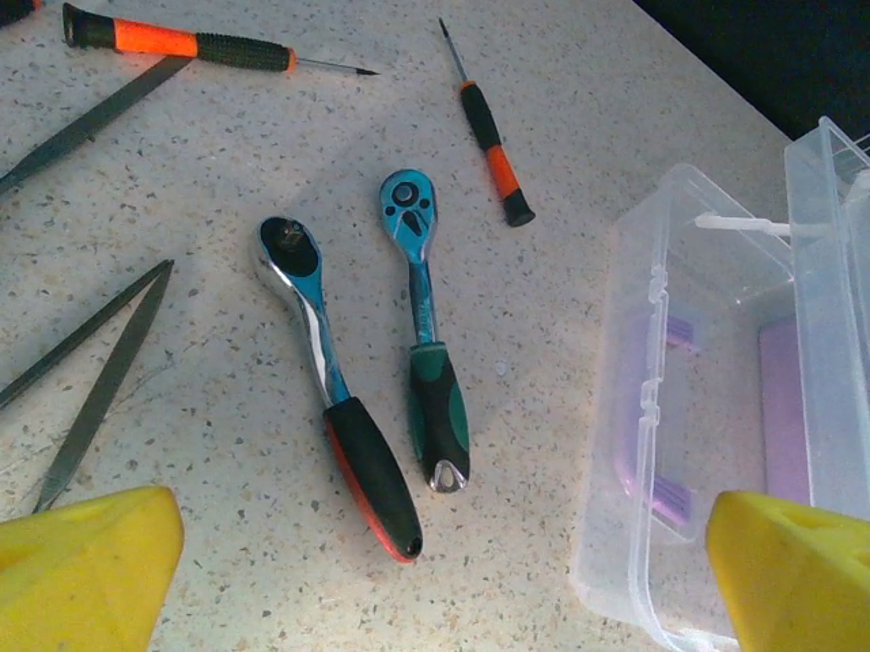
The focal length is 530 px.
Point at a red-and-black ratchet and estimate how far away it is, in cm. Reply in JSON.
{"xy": [286, 247], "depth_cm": 21.5}
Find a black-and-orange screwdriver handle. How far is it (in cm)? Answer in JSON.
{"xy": [476, 107], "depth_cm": 31.6}
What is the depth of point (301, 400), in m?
0.217
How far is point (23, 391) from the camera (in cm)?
17.1
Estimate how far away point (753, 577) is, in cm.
8.1
